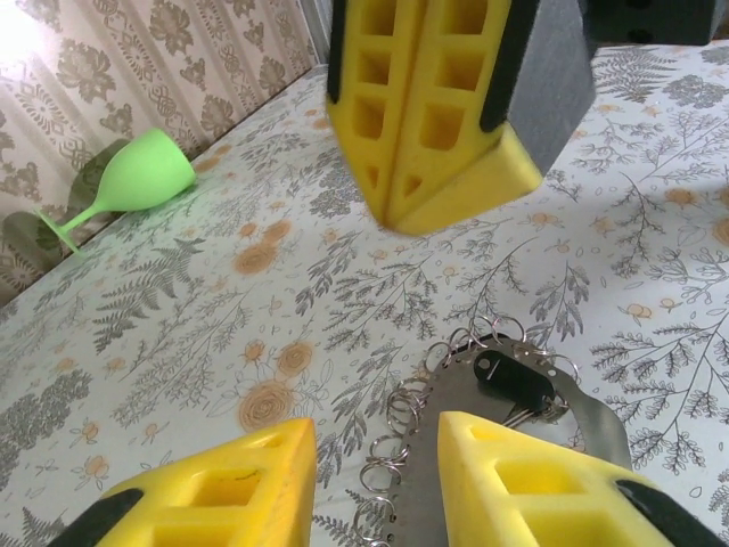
Q1. What depth does the camera see the surface at <433, 237> at? Use inches.
A1. I'd say 15.5 inches.

Q2. Checking: how far is the surface at <41, 88> from the surface at <221, 149>? Use inches.
A2. Straight line: 8.7 inches.

Q3. depth of the surface at <243, 114>
Use inches.
A3. Roughly 29.2 inches.

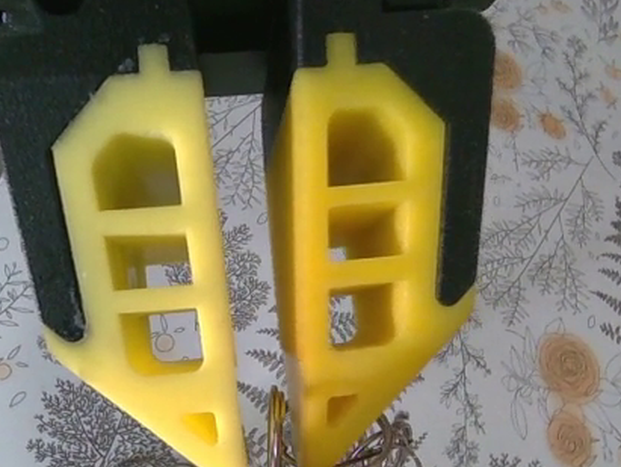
Q4. What depth does the camera see the surface at <180, 346> at? Use inches.
A4. I'd say 10.8 inches.

Q5. Checking: how far is the surface at <342, 366> from the surface at <47, 38>? Use inches.
A5. Straight line: 2.3 inches.

Q6. depth of the surface at <173, 65>
Use inches.
A6. Roughly 3.0 inches.

